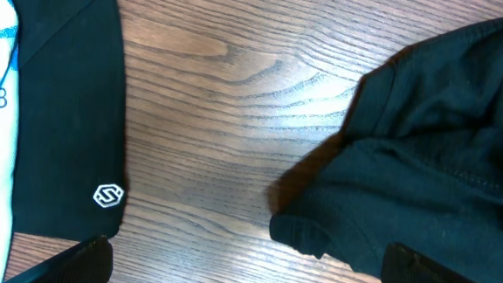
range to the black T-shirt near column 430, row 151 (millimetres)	191
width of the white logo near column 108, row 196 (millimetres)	18
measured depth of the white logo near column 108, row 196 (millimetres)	202
